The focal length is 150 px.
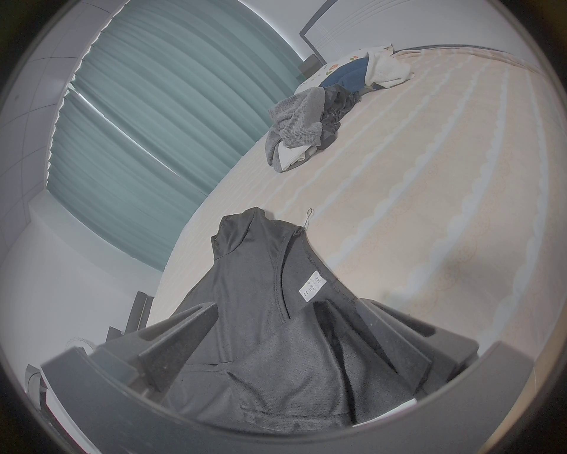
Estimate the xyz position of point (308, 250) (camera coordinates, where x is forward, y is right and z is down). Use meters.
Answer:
(0.194, 0.033, 0.030)

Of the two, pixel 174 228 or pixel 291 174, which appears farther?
pixel 174 228

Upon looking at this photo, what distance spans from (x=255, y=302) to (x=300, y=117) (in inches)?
14.42

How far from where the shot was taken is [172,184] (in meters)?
1.432

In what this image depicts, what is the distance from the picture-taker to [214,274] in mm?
334

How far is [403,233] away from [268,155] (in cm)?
41.5

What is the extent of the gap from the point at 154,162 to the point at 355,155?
1866 mm

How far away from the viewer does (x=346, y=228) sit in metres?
0.178

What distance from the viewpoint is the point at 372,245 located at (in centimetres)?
14.4

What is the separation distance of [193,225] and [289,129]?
927 mm

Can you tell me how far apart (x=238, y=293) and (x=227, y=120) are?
1557mm

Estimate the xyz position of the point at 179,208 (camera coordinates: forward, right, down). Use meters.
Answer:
(1.617, -1.235, -0.230)

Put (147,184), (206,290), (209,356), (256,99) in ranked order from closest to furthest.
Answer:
(209,356) < (206,290) < (256,99) < (147,184)

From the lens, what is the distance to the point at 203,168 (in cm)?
143.5

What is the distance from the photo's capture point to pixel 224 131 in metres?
1.278

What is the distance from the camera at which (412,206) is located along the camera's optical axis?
0.130 m

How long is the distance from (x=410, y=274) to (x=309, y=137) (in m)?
0.298

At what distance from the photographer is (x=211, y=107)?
1.112 m

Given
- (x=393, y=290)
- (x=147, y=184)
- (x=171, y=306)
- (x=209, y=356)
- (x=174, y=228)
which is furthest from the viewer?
(x=174, y=228)

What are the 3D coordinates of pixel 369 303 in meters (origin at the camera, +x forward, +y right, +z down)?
(0.079, 0.052, 0.046)

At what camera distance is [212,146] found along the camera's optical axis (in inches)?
52.33

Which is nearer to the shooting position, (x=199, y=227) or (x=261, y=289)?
(x=261, y=289)

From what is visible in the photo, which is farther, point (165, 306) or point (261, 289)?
point (165, 306)
